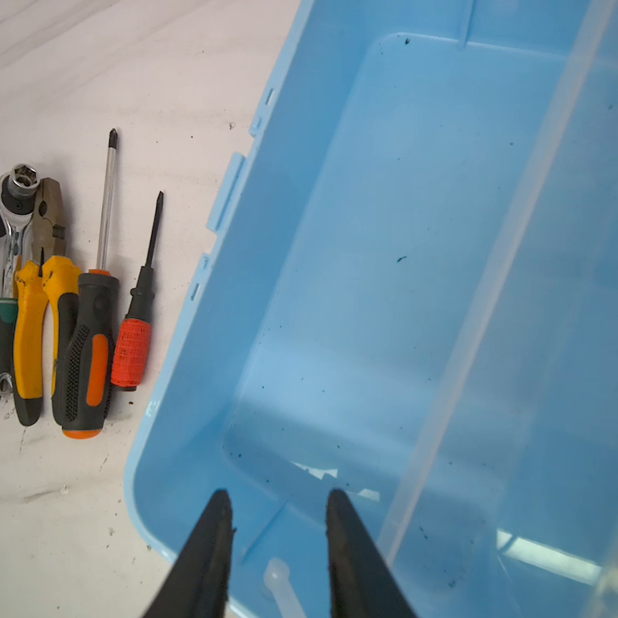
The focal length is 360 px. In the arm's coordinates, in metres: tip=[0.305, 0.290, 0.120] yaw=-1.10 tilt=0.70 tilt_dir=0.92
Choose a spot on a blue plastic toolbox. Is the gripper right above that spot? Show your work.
Blue plastic toolbox: pixel (492, 206)
Spot straight below the gripper: (338, 439)
Error right in the image ≈ 0.079 m
Error up in the image ≈ 0.108 m
Image right, in the arm's axes = (cos(yaw), sin(yaw)) = (cos(-1.10), sin(-1.10)) = (0.454, -0.891)
Image up, in the arm's axes = (-sin(yaw), cos(yaw)) = (0.891, 0.454)
Move = error right × image right + error up × image up = 0.079 × (0.454, -0.891) + 0.108 × (0.891, 0.454) = (0.132, -0.021) m
New position = tip + move = (0.305, 0.290) + (0.132, -0.021) = (0.437, 0.269) m
Distance to move = √(0.132² + (-0.021)²) = 0.134 m
Lined up (within 0.02 m)? 0.134 ≥ 0.02, so no
